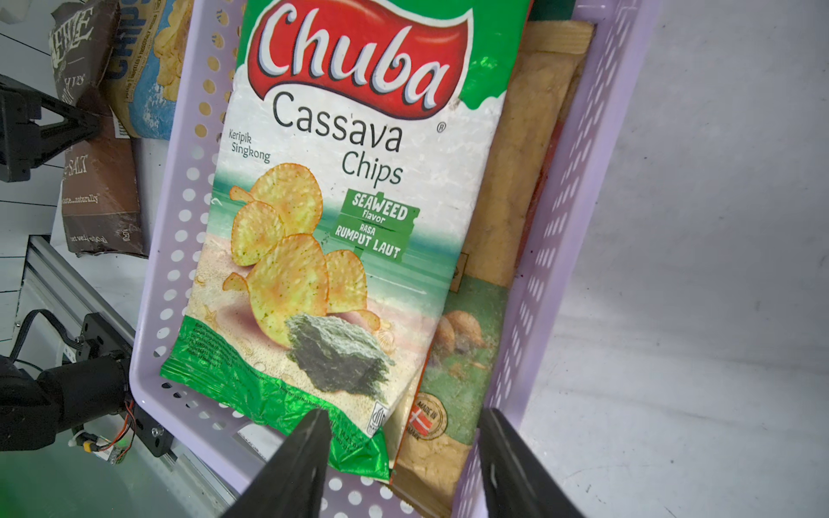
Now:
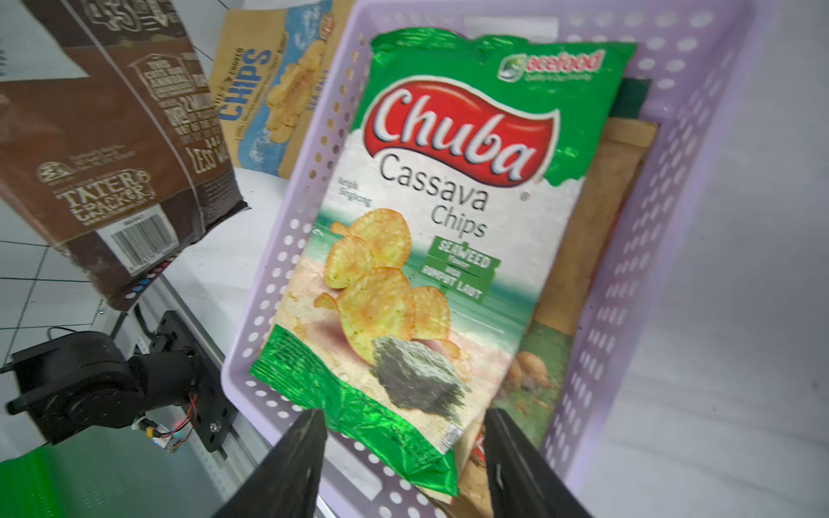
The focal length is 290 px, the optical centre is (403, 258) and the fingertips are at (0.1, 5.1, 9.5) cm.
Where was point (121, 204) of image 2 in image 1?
out of view
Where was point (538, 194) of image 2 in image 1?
[455, 122]
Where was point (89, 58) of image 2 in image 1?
out of view
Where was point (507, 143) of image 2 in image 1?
[418, 62]
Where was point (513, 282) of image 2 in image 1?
[434, 233]
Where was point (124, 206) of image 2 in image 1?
out of view
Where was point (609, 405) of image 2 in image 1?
[540, 355]
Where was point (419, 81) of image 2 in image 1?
out of view
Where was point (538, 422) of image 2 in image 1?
[476, 385]
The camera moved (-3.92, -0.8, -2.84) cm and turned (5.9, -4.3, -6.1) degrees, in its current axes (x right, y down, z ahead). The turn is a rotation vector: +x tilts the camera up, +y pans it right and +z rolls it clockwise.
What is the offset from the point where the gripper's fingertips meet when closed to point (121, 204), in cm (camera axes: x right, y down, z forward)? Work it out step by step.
In image 1: out of view, so can't triangulate
Estimated depth ~ 18.5 cm
Right of the camera ~ -18.0 cm
Down from the camera ~ -3.2 cm
From the fingertips = (right, down, depth) - fingertips = (-18.0, -3.2, 18.5) - (0.1, 5.1, 9.5) = (-18.1, -8.3, 9.0) cm
Would the fingertips close on that exact spot? no
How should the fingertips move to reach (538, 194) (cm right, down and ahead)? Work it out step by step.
In image 1: (455, 122)
Lens distortion: small
Corrected for the turn = (455, 122) rotated by (-5.9, 4.3, 6.1) degrees = (488, 162)
Shift in x = 488 - 538 = -50 px
Pixels from centre = 488 - 403 = 85 px
Depth = (focal length * move right - pixels from centre * move ahead) / shift = (290 * (-3.92) - 85 * (-2.84)) / (-50) = (-1136.8 - (-241.4)) / (-50) = -895.4 / (-50) = 17.9 cm
Right of the camera ~ 8.4 cm
Down from the camera ~ -3.7 cm
From the fingertips = (right, down, depth) - fingertips = (8.4, -3.7, 17.9) - (0.1, 5.1, 9.5) = (8.3, -8.8, 8.4) cm
Would the fingertips close on that exact spot? no
